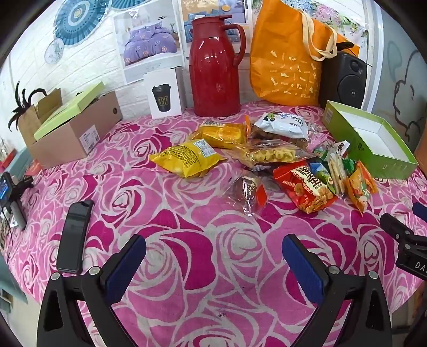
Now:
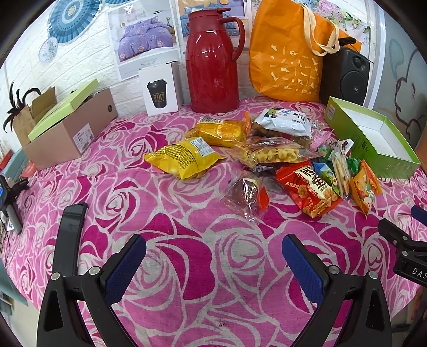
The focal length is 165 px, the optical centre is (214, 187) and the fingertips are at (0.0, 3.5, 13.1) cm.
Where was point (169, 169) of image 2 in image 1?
[173, 168]
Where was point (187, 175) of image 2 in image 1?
[190, 173]
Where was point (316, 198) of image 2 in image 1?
[312, 196]
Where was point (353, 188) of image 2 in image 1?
[349, 187]
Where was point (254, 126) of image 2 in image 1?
[254, 129]
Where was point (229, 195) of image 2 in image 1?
[229, 192]
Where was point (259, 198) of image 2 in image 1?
[257, 195]
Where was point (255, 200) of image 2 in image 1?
[253, 196]
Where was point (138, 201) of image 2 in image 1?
[143, 198]
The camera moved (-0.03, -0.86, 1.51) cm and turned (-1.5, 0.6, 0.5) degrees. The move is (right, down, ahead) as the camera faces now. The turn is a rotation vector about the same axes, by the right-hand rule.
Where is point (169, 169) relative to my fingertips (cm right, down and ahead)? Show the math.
Same point in image 1: (173, 168)
Lens distortion: small
Corrected for the turn = (173, 168) rotated by (1.5, -0.6, -0.5) degrees = (171, 164)
Parallax in y = 164 − 169 = -5 px, too small to triangulate
Depth by eye ≈ 23.5 cm
Right of the camera ≈ -6.6 cm
Down from the camera ≈ -2.7 cm
Offset = (right, down, depth) − fingertips = (-6.6, -2.7, 23.5) − (0.0, 3.5, 13.1) = (-6.6, -6.2, 10.4) cm
Would the fingertips close on that exact spot? no
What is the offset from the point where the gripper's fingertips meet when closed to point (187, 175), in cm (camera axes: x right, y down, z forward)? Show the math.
Same point in image 1: (190, 173)
Lens distortion: small
Corrected for the turn = (190, 173) rotated by (1.5, -0.6, -0.5) degrees = (188, 169)
Parallax in y = 169 − 175 = -6 px, too small to triangulate
Depth by eye ≈ 20.7 cm
Right of the camera = (x − centre x) × depth ÷ focal length = (187 − 214) × 20.7 ÷ 165 = -3.4 cm
Down from the camera = (y − centre y) × depth ÷ focal length = (175 − 187) × 20.7 ÷ 165 = -1.5 cm
Offset = (right, down, depth) − fingertips = (-3.4, -1.5, 20.7) − (0.0, 3.5, 13.1) = (-3.4, -5.0, 7.6) cm
Would the fingertips close on that exact spot? no
